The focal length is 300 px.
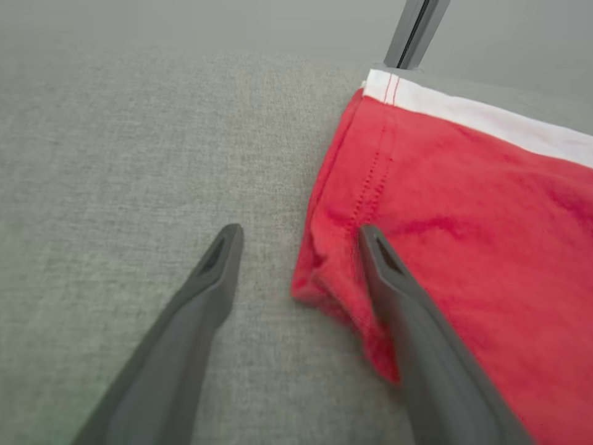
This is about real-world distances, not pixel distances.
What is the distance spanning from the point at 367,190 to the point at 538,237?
69 millimetres

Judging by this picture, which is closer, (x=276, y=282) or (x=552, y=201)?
(x=276, y=282)

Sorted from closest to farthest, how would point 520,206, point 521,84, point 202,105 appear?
point 520,206
point 202,105
point 521,84

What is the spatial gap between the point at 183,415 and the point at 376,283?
0.177ft

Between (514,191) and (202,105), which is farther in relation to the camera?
(202,105)

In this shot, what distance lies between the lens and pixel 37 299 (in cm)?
8.5

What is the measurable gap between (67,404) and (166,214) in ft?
0.19

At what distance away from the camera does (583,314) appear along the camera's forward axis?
9.4cm

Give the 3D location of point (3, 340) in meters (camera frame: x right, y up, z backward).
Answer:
(-0.075, -0.030, -0.078)

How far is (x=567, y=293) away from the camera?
0.10 m

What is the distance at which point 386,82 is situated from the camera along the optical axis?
6.60 inches

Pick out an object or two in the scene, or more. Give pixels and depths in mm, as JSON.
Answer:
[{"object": "red cloth", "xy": [502, 247], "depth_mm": 107}]

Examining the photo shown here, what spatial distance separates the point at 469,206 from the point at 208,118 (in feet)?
0.40

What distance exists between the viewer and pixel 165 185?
116 mm

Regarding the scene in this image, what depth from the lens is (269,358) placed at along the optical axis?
8.3 cm

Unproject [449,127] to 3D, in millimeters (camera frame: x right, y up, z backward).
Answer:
(78, 49, -149)

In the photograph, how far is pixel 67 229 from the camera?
0.327 ft

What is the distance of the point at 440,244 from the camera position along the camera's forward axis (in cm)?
10.7
